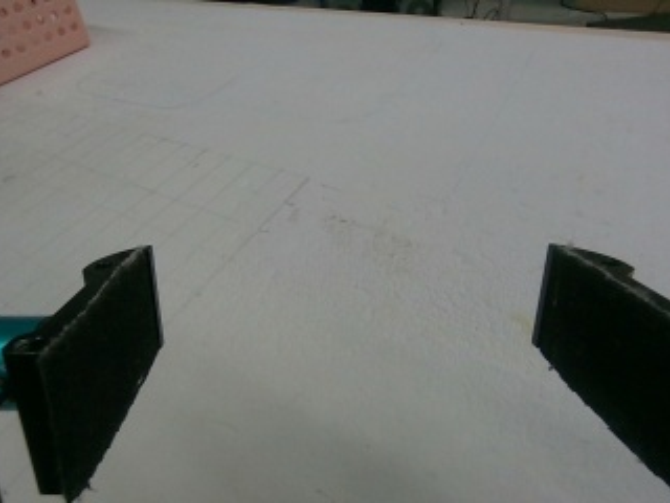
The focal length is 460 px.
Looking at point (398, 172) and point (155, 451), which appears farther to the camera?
point (398, 172)

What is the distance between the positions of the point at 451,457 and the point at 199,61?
38.1cm

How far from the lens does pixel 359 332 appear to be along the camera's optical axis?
180 millimetres

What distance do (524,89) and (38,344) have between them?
0.331 m

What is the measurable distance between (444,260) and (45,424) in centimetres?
17.1

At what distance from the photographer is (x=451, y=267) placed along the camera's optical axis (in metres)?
0.202

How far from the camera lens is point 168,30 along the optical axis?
0.473m

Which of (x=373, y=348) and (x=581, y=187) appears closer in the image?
(x=373, y=348)

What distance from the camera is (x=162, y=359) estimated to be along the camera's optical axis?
6.87 inches

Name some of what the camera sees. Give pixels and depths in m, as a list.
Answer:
- mat (359,189): 0.246 m

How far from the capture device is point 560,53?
0.353 meters

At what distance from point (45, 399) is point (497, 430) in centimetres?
13.4

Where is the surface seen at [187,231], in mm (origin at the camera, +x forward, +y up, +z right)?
(230, 10, -76)

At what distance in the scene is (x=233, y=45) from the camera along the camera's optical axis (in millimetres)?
425

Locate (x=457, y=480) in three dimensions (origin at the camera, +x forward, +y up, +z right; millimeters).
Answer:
(139, -69, 36)

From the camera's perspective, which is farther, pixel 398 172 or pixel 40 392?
pixel 398 172

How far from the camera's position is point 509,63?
0.346m

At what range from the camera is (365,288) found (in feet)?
0.642
